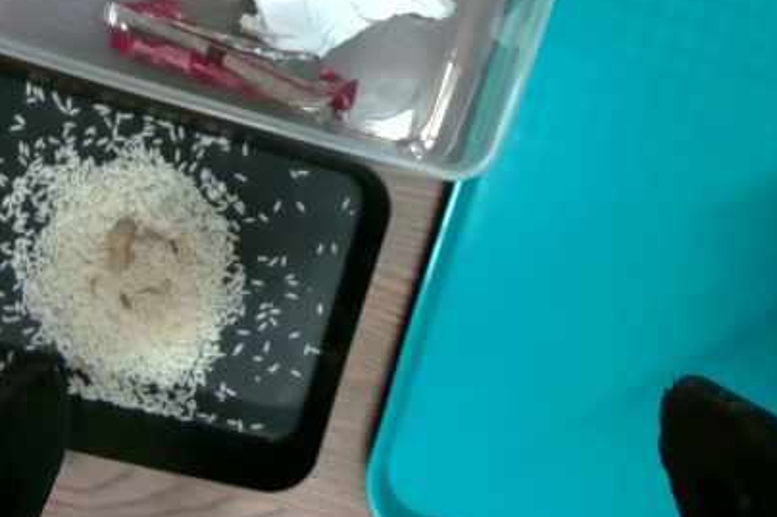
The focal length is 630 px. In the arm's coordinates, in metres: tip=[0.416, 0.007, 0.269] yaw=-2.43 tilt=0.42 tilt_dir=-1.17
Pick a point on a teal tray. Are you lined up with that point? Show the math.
Teal tray: at (679, 237)
Spot straight below the gripper: (301, 209)
Error right in the image ≈ 0.238 m
Error up in the image ≈ -0.018 m
Image right, in the arm's axes = (cos(yaw), sin(yaw)) = (cos(-2.43), sin(-2.43)) = (-0.757, -0.653)
Image up, in the arm's axes = (-sin(yaw), cos(yaw)) = (0.653, -0.757)
Move = error right × image right + error up × image up = 0.238 × (-0.757, -0.653) + (-0.018) × (0.653, -0.757) = (-0.192, -0.142) m
New position = tip + move = (0.416, 0.007) + (-0.192, -0.142) = (0.224, -0.135) m
Length of the move = √((-0.192)² + (-0.142)²) = 0.239 m
Lined up (within 0.02 m)? 0.239 ≥ 0.02, so no
